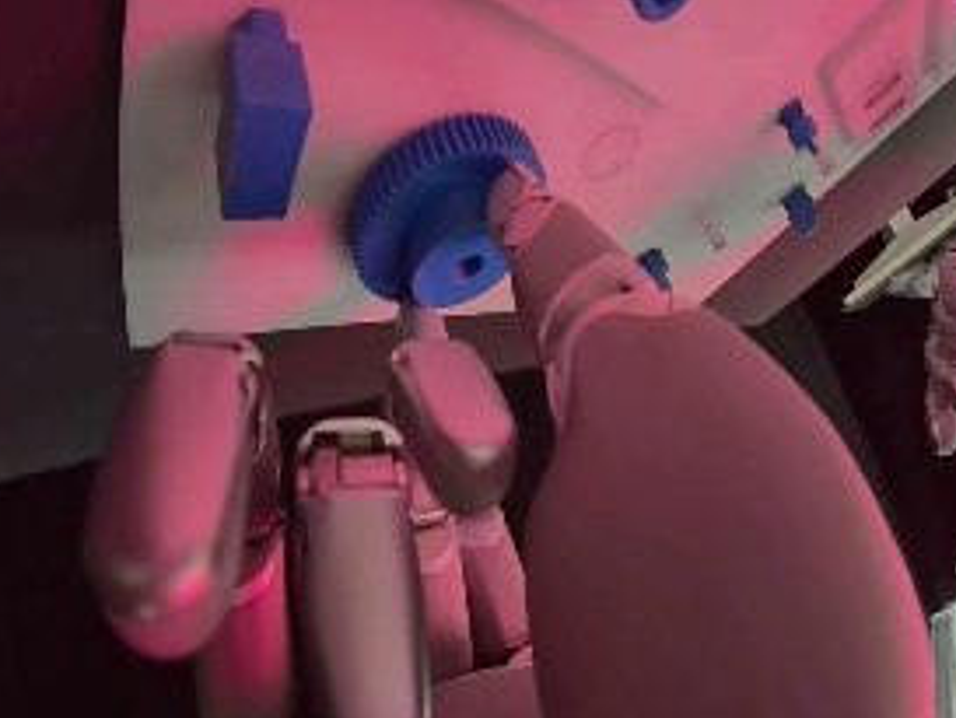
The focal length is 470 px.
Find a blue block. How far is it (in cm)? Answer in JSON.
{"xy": [264, 106], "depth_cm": 5.7}
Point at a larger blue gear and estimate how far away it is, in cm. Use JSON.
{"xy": [418, 215], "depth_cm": 11.4}
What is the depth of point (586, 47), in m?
0.10
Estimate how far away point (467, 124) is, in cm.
10.9
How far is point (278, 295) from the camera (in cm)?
12.7
